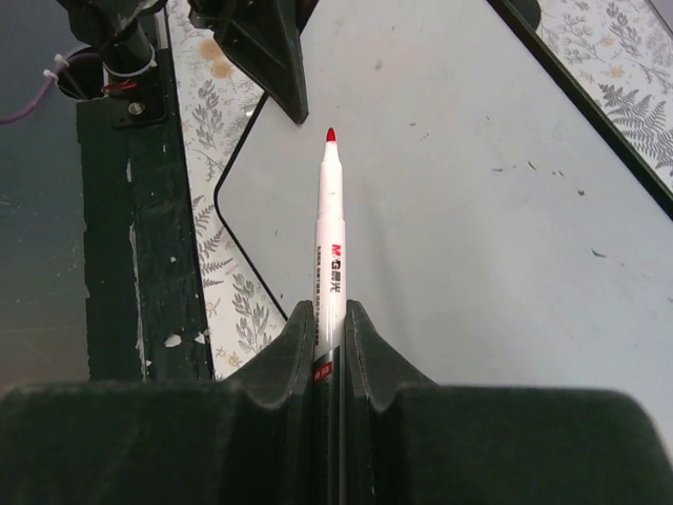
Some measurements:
1. I'm trying to figure out if pixel column 258, row 129 or pixel column 536, row 258 is closer to the camera. Which?
pixel column 536, row 258
2. Does the camera see pixel column 272, row 283 from a shorter distance than pixel column 536, row 302? Answer yes or no.
no
3. What's the depth to pixel column 97, row 239 in inches?
18.3 in
4. Check whether the distance from the camera to pixel column 1, row 302 is below 10 in. Answer yes or no.
no
5. Range to pixel column 580, row 245 in inches?
7.7 in
6. What's the straight distance from pixel column 258, row 129 over to pixel column 580, row 245 in inches?
9.7 in
7. How far is pixel column 536, row 258 to pixel column 1, row 302 in inches?
20.3 in
